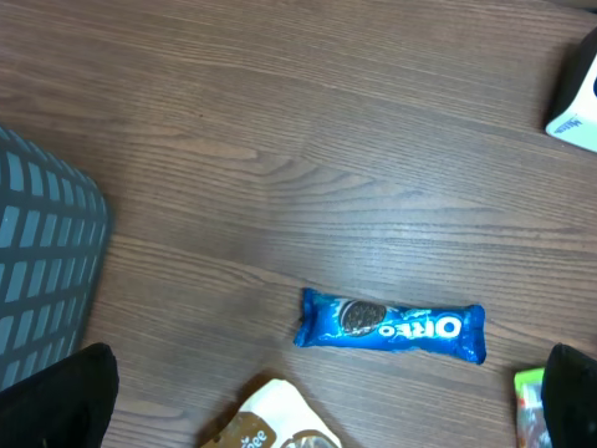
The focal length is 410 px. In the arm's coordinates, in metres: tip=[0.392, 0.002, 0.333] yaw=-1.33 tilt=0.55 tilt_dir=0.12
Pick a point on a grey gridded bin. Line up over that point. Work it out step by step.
Grey gridded bin: pixel (16, 210)
Going straight down, the gripper lands at: (299, 283)
Offset right in the picture ≈ -0.172 m
Offset up in the picture ≈ 0.053 m
Picture right, in the arm's axes = (cos(yaw), sin(yaw)) = (cos(-1.33), sin(-1.33)) = (0.238, -0.971)
Picture up, in the arm's axes = (-sin(yaw), cos(yaw)) = (0.971, 0.238)
Move = offset right × picture right + offset up × picture up = -0.172 × (0.238, -0.971) + 0.053 × (0.971, 0.238) = (0.011, 0.180) m
Goal = tip + move = (0.392, 0.002) + (0.011, 0.180) = (0.403, 0.182) m
Distance to move = √(0.011² + 0.180²) = 0.180 m
Lined up already (within 0.02 m)? 0.180 ≥ 0.02, so no
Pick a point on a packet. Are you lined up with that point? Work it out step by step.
Packet: pixel (345, 322)
Going straight down, the gripper lands at: (299, 283)
Offset right in the picture ≈ 0.044 m
Offset up in the picture ≈ -0.035 m
Picture right, in the arm's axes = (cos(yaw), sin(yaw)) = (cos(-1.33), sin(-1.33)) = (0.238, -0.971)
Picture up, in the arm's axes = (-sin(yaw), cos(yaw)) = (0.971, 0.238)
Move = offset right × picture right + offset up × picture up = 0.044 × (0.238, -0.971) + (-0.035) × (0.971, 0.238) = (-0.024, -0.051) m
Goal = tip + move = (0.392, 0.002) + (-0.024, -0.051) = (0.368, -0.049) m
Distance to move = √((-0.024)² + (-0.051)²) = 0.056 m
Lined up (within 0.02 m)? 0.056 ≥ 0.02, so no
